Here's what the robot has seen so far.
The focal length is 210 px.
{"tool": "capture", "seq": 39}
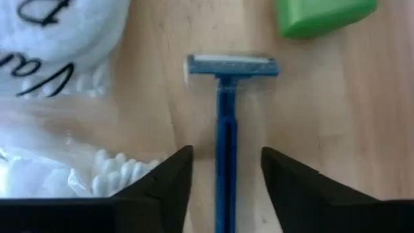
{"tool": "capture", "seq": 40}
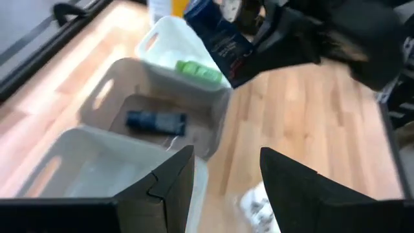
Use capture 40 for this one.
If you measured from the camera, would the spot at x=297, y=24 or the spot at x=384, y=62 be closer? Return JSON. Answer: {"result": "spot at x=384, y=62"}
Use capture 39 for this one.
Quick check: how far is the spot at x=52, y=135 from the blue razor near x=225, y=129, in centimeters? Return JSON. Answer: {"result_cm": 7.9}
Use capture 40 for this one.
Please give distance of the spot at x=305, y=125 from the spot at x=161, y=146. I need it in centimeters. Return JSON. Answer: {"result_cm": 29.2}
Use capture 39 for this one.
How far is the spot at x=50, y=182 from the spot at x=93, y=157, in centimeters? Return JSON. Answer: {"result_cm": 1.8}
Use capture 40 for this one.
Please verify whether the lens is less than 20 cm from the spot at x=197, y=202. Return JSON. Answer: {"result": false}
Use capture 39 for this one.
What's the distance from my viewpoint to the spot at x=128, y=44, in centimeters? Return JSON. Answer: {"result_cm": 10.7}
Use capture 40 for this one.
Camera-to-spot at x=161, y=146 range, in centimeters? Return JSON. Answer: {"result_cm": 35.8}
